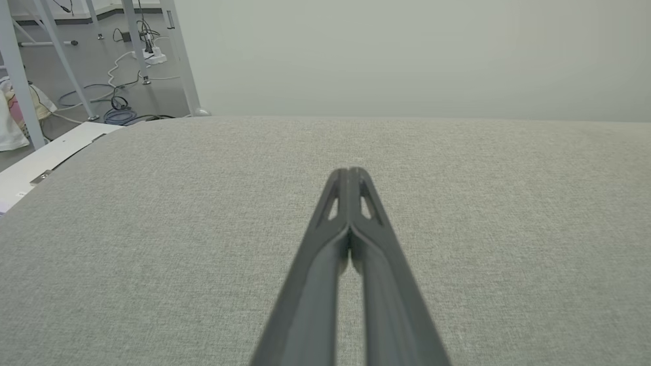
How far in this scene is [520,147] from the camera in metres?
0.371

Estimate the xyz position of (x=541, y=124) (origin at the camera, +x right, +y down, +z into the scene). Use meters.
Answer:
(0.311, -0.085, 0.438)

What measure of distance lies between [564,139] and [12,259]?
0.598 m

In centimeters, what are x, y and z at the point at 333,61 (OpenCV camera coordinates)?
(1.6, -24.7, 62.5)

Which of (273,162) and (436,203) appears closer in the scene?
(436,203)

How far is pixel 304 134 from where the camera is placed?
1.328 feet

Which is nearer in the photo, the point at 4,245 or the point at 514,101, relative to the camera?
the point at 4,245

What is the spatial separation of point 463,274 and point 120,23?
10.041 ft

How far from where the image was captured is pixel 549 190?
0.304 m

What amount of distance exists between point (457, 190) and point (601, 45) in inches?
21.12

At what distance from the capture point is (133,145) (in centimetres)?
40.7

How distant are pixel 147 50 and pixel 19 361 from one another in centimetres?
203.6

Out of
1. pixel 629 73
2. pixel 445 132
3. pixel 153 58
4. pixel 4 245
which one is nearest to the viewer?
pixel 4 245

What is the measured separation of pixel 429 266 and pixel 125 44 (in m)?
2.417

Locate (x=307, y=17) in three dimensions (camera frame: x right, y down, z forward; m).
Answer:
(-0.034, -0.312, 0.575)

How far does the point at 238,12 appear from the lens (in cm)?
58.2

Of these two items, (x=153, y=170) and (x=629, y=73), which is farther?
(x=629, y=73)

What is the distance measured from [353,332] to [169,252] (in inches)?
6.30

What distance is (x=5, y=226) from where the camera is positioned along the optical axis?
30.9 centimetres

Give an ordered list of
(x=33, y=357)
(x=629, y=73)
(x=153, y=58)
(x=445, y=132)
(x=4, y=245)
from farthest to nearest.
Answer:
(x=153, y=58) > (x=629, y=73) > (x=445, y=132) > (x=4, y=245) > (x=33, y=357)

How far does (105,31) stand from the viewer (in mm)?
2261

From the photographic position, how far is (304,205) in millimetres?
300

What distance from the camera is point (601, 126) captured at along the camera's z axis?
435 millimetres
